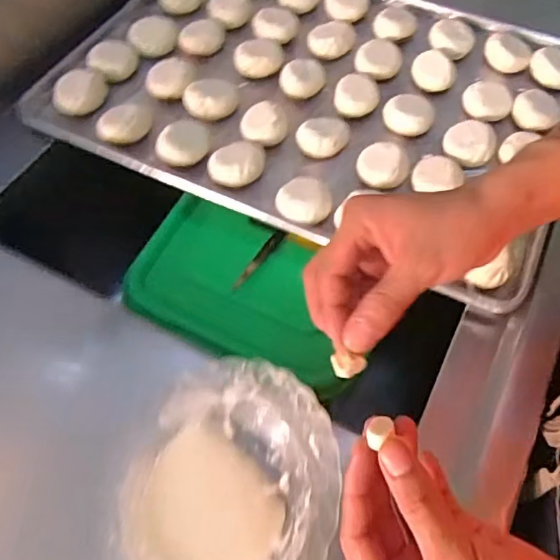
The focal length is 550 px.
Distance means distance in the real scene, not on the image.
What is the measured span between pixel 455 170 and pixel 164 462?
15.05 inches

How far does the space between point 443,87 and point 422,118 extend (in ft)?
0.24

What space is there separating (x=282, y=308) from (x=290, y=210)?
0.383ft

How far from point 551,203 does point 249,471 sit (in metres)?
0.32

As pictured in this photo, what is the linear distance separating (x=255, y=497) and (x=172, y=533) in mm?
63

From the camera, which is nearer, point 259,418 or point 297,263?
point 259,418

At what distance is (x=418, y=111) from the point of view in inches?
23.60

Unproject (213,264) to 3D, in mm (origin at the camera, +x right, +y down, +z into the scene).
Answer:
(-71, -23, 645)

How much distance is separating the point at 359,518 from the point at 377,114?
454mm

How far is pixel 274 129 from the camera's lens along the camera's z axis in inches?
23.96

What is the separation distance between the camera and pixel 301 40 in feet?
2.29

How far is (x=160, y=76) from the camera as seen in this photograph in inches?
25.80

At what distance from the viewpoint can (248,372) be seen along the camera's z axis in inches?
19.71

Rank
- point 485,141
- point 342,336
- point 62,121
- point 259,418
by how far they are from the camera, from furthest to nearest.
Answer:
point 62,121 > point 485,141 > point 259,418 > point 342,336

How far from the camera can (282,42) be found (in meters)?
0.69

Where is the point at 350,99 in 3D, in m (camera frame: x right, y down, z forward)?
(0.082, -0.214, 0.618)

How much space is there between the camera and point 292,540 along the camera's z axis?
459 millimetres

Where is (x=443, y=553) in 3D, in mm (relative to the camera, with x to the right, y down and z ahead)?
(77, 122, 272)

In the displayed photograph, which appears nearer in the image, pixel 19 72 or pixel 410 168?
pixel 410 168

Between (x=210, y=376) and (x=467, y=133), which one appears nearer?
(x=210, y=376)

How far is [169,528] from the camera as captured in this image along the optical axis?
0.48m

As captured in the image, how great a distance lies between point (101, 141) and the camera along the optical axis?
62.5 cm

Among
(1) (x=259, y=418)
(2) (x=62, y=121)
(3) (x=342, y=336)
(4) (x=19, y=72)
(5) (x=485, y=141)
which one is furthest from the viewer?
(4) (x=19, y=72)
